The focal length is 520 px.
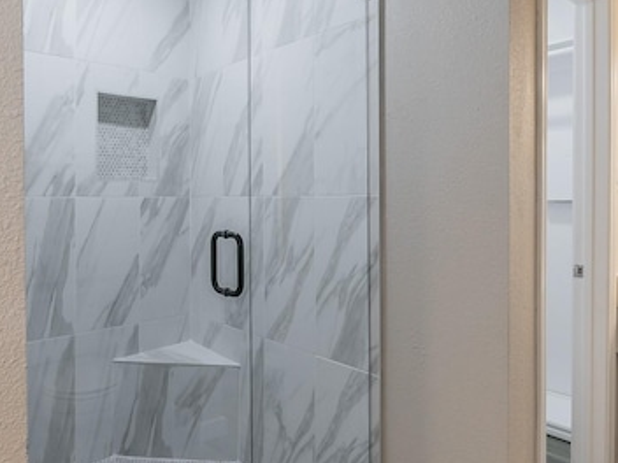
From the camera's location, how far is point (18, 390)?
71 centimetres

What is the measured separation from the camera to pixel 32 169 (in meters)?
2.18

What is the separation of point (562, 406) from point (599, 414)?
35.0 inches

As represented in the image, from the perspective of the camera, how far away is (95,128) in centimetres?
239

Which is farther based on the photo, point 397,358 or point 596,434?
point 596,434

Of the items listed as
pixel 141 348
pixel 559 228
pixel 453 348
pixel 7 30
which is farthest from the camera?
pixel 559 228

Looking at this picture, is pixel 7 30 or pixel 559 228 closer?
pixel 7 30

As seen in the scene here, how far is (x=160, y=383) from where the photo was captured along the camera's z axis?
245 centimetres

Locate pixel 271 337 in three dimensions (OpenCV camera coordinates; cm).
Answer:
(-17, 45, 222)

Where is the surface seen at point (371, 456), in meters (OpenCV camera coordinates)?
(0.22, 0.81, 1.95)

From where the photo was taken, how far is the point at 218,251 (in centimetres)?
247

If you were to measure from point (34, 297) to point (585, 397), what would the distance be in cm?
246

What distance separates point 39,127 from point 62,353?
102 centimetres

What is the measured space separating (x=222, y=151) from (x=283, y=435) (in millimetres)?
1277

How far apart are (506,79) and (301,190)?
0.85 meters

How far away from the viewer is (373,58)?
1843 mm

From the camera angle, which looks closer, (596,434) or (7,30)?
(7,30)

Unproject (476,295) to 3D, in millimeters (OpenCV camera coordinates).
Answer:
(506, 191, 1644)

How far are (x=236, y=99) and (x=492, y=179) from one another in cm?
122

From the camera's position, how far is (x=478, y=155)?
1608 millimetres

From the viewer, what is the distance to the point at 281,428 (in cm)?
217

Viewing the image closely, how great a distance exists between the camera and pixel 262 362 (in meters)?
2.24

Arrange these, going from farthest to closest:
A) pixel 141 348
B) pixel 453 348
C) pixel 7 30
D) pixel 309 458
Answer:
pixel 141 348 > pixel 309 458 > pixel 453 348 > pixel 7 30
